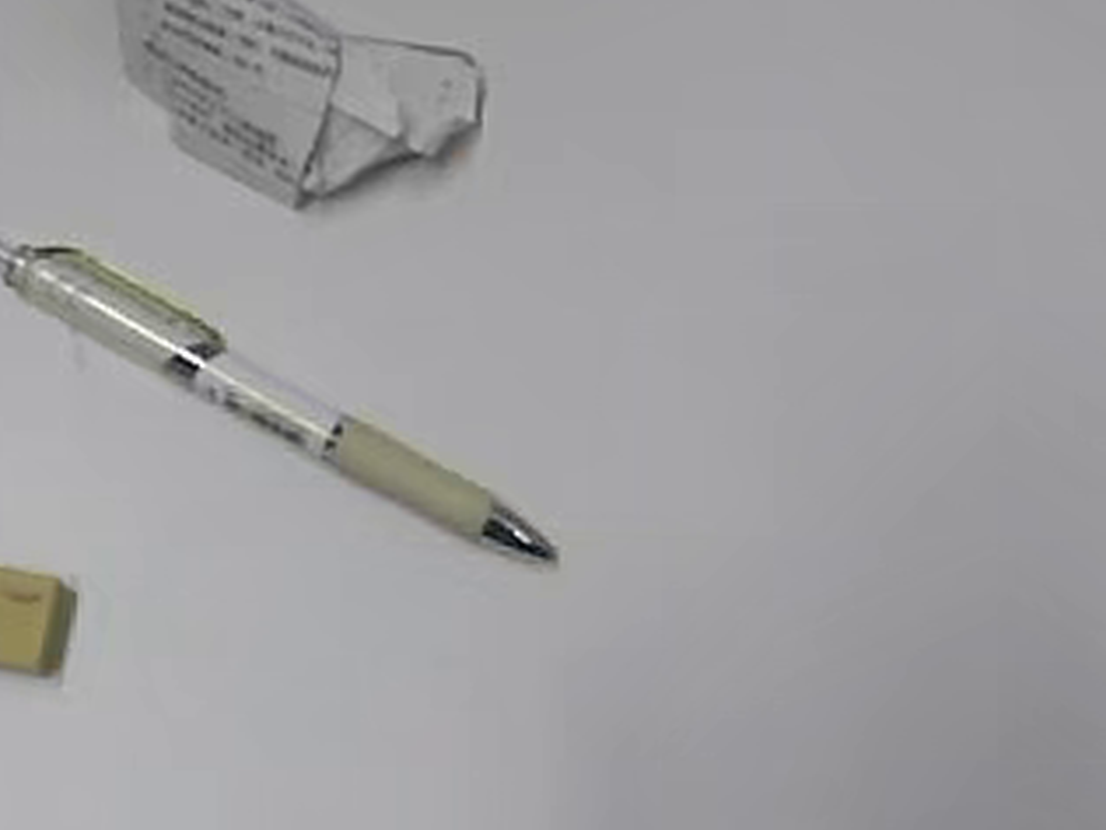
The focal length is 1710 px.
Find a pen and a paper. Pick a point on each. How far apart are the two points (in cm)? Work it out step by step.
Pen: pixel (103, 302), depth ≈ 37.8 cm
Paper: pixel (292, 106), depth ≈ 37.0 cm
Difference across the image ≈ 5.8 cm
Depth difference = 37.8 - 37.0 = 0.8 cm
Total distance = √(difference across the image² + depth difference²) = √(5.8² + 0.8²) = 5.9 cm
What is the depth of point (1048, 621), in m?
0.374
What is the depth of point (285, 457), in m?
0.382
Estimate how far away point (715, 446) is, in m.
0.381
